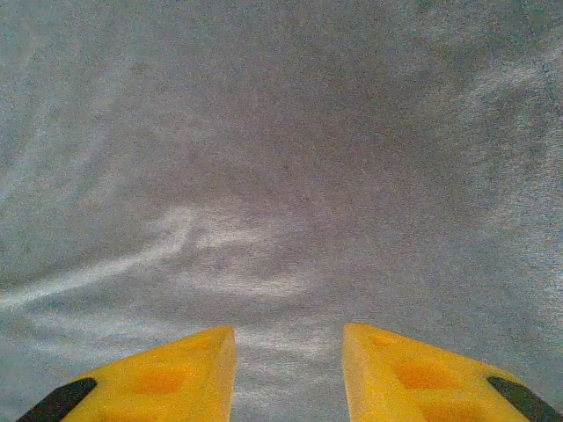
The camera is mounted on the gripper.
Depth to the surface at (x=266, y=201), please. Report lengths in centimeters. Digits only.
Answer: 17.3
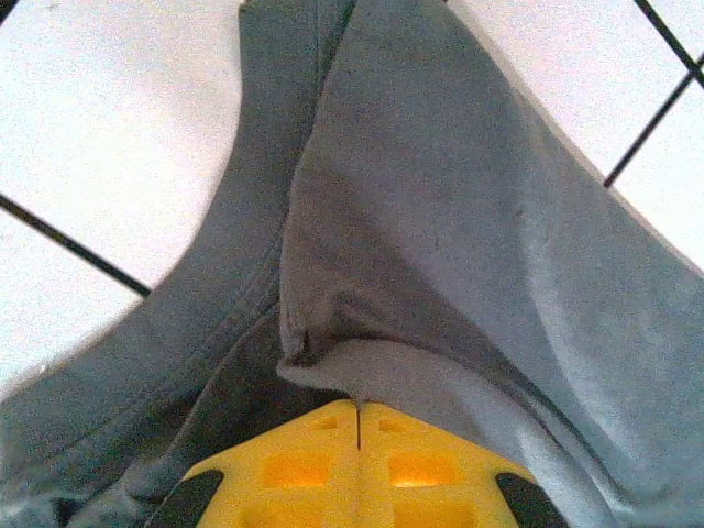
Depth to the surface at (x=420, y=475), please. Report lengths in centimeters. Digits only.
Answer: 7.3
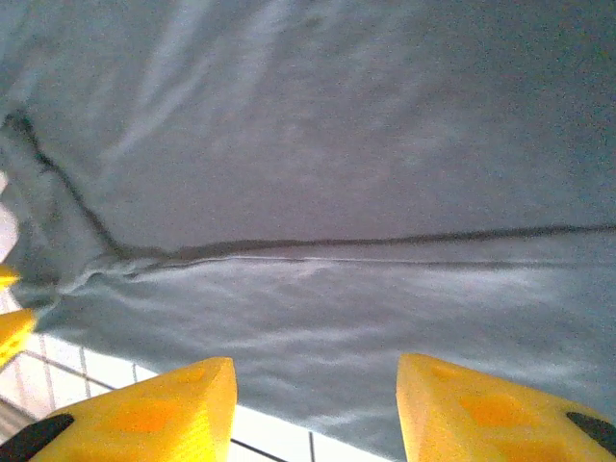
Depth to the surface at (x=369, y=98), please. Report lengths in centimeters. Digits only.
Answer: 18.9
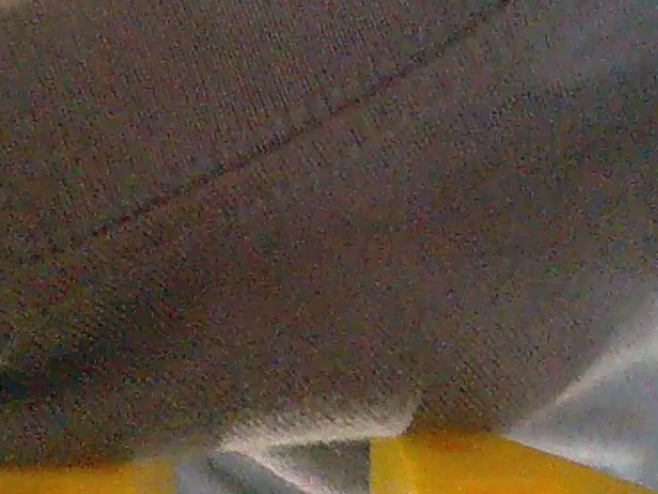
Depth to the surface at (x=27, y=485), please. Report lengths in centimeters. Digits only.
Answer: 7.0
